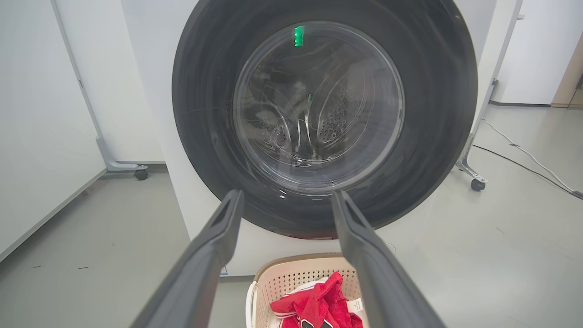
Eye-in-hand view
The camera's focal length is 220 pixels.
distance from camera to the point at [320, 228]:
0.46 metres.
farther object (the point at [396, 31] | the point at [58, 67]):
The point at [58, 67].
estimated depth of the point at [483, 43]:
0.35 metres.
farther from viewpoint the point at [122, 144] vs the point at [410, 116]:
The point at [122, 144].
the point at [116, 106] observed depth:
0.93 metres.
the point at [58, 67] distance from the point at [483, 43]:
1.23 metres.
